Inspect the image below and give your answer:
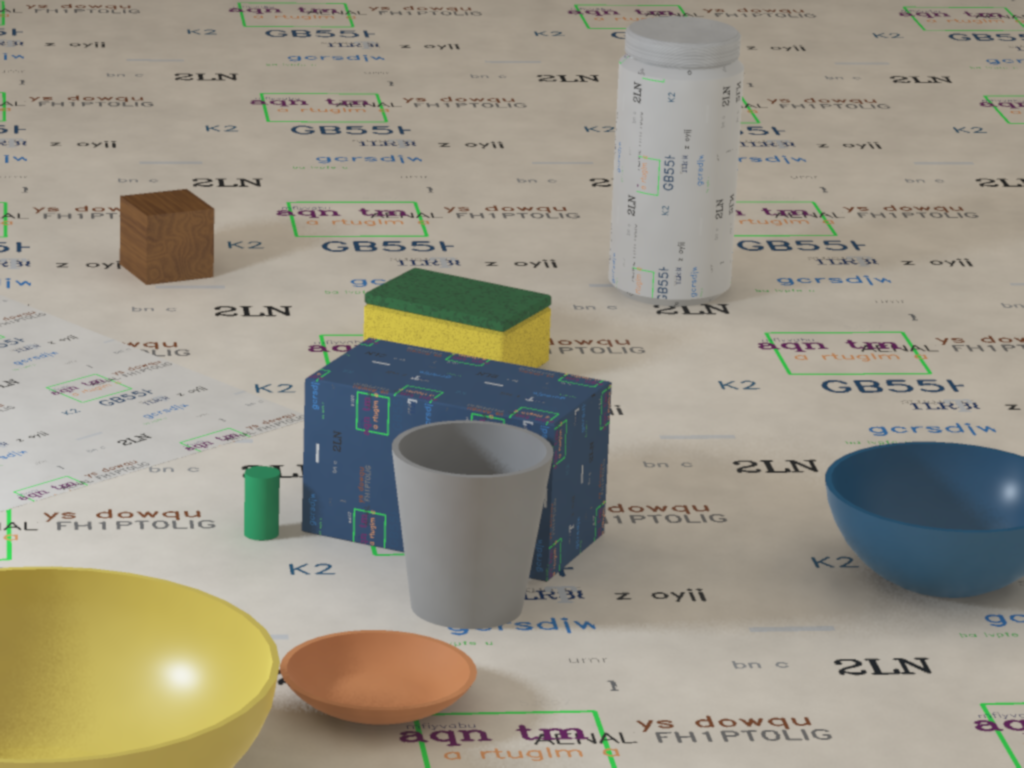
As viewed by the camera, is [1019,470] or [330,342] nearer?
[1019,470]

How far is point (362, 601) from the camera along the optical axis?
1.736 metres

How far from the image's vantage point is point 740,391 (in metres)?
2.024

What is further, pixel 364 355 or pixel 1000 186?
pixel 1000 186

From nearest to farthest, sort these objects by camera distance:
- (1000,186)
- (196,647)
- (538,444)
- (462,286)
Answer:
(196,647) → (538,444) → (462,286) → (1000,186)

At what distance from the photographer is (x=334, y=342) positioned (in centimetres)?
207.3

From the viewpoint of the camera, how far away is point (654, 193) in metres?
2.128

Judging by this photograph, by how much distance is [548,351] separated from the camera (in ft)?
6.726

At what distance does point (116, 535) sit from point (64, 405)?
0.590 ft

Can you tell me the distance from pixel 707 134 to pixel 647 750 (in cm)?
59.9

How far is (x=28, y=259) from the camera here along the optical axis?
2190 millimetres

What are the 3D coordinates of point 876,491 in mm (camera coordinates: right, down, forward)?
(174, 51, 1819)

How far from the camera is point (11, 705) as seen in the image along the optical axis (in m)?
1.586

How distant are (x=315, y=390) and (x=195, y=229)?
15.41 inches

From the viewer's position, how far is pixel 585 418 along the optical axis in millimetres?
1774

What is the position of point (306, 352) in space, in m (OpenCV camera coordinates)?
(-0.111, -0.017, 2.056)

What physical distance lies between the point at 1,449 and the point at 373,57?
80.4 cm
